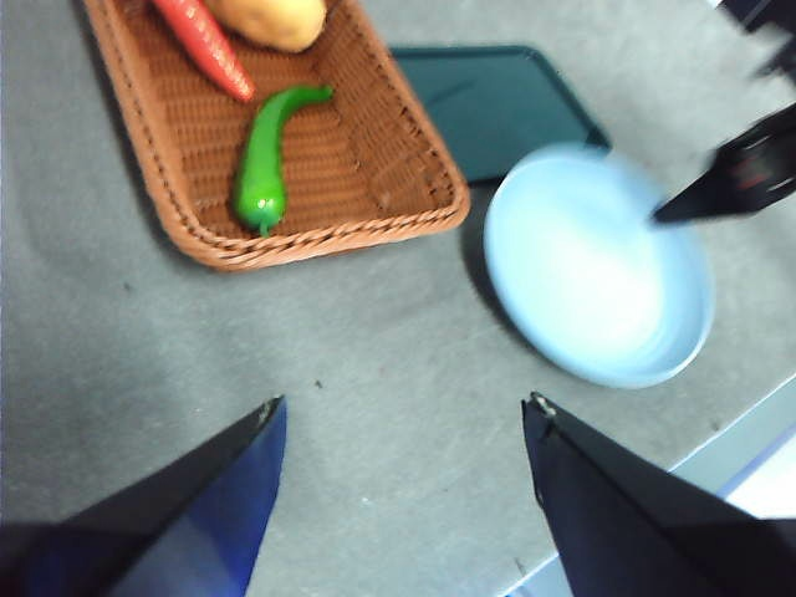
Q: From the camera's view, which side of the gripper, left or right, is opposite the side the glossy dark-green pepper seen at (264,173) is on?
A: right
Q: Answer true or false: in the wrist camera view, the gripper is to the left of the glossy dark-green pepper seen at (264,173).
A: false
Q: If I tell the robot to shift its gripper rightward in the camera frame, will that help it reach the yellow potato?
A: no
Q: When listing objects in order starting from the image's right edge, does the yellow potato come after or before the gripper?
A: after
